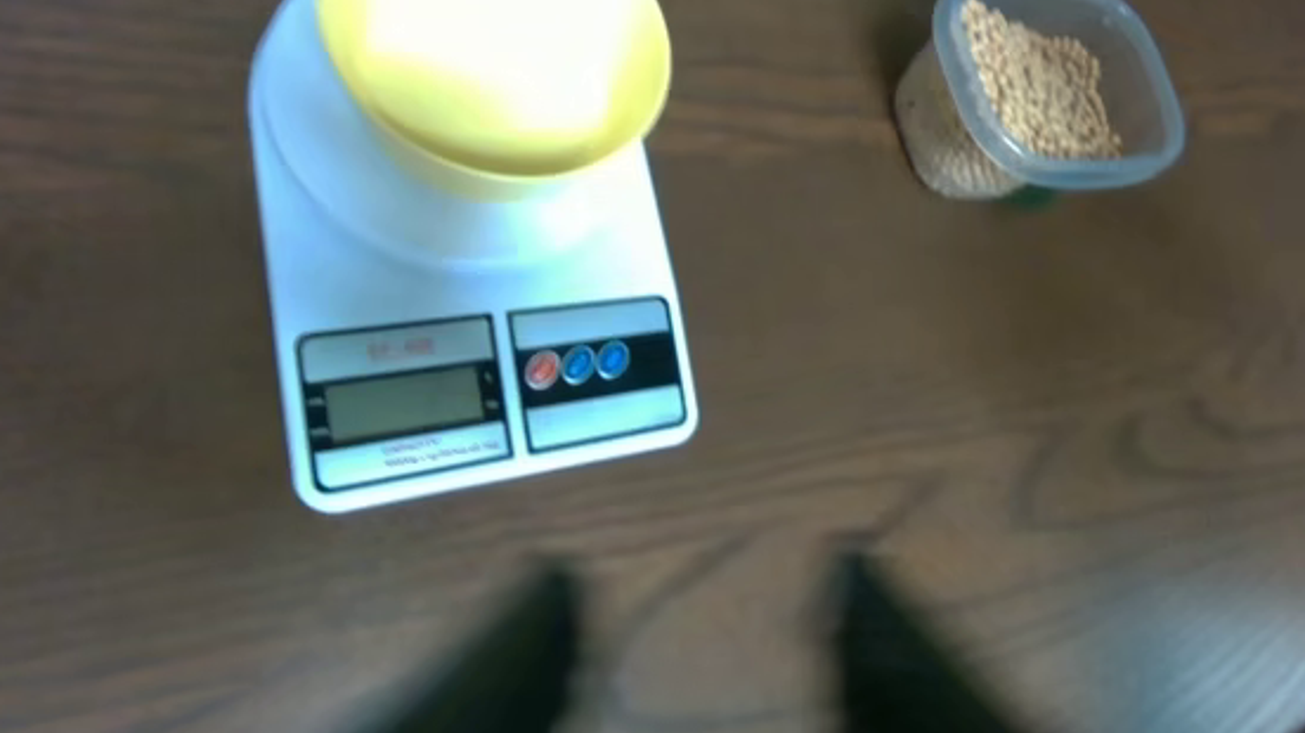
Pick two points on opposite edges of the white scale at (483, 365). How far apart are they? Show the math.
Actual span: about 15.0 cm
Edges: (266, 255), (651, 188)
Span in pixels = sqrt((651 - 266)^2 + (255 - 188)^2) = 391 px
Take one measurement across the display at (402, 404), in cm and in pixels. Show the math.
Actual span: about 5.0 cm
Edges: (330, 415), (477, 394)
Span in pixels = sqrt((477 - 330)^2 + (415 - 394)^2) = 148 px
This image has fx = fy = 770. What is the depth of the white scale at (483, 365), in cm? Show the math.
Distance = focal length * actual span / span in pixels = 770 * 15.0 / 391 = 29.5 cm
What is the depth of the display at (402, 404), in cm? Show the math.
Distance = focal length * actual span / span in pixels = 770 * 5.0 / 148 = 26.0 cm
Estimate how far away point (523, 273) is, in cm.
30.1
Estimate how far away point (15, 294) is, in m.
0.251
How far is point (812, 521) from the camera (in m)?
0.348
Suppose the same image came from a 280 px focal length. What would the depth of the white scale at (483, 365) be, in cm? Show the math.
Distance = focal length * actual span / span in pixels = 280 * 15.0 / 391 = 10.7 cm
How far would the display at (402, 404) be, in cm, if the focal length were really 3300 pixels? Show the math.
Distance = focal length * actual span / span in pixels = 3300 * 5.0 / 148 = 111.5 cm
